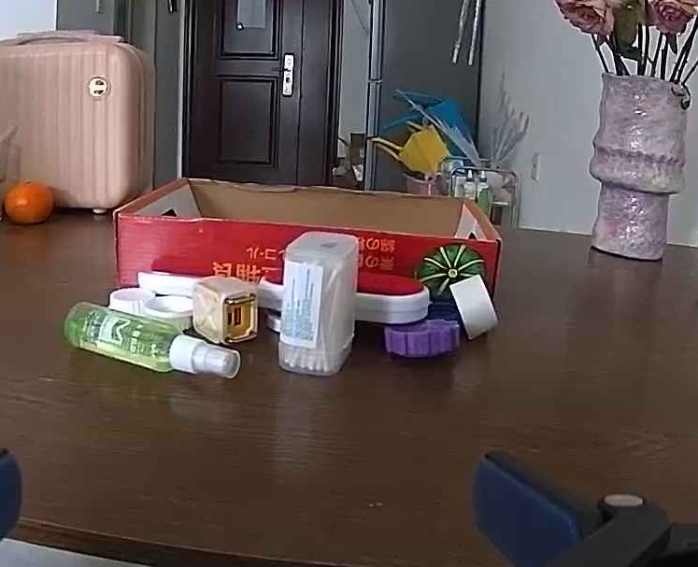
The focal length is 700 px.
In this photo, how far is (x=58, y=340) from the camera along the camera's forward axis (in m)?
0.469

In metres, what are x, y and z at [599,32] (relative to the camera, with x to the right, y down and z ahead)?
(0.291, -0.281, 0.718)

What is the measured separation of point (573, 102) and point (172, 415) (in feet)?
5.687

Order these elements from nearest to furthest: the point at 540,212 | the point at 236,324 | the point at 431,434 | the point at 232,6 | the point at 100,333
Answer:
1. the point at 431,434
2. the point at 100,333
3. the point at 236,324
4. the point at 540,212
5. the point at 232,6

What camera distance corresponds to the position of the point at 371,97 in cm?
338.2

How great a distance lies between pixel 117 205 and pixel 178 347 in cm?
53.9

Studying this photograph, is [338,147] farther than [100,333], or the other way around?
[338,147]

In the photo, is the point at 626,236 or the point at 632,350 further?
the point at 626,236

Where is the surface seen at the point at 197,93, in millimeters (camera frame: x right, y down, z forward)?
(-1110, -1428, 5000)

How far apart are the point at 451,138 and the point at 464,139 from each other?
62mm

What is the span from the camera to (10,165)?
0.854m

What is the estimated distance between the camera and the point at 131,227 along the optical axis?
0.574 metres

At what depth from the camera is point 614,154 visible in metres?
0.860

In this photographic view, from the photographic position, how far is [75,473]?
311 millimetres

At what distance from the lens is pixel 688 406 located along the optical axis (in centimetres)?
43.9

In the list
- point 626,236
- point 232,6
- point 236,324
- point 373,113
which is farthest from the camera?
point 232,6

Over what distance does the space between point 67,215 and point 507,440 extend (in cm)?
70.5

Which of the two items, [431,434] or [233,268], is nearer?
[431,434]

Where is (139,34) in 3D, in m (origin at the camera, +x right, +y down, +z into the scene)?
(-1.319, -1.630, 4.164)

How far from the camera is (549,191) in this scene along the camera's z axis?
2.046 meters

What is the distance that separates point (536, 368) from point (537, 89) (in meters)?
1.929

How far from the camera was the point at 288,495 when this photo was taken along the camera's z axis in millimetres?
315

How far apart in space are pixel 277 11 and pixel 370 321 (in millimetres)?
4811
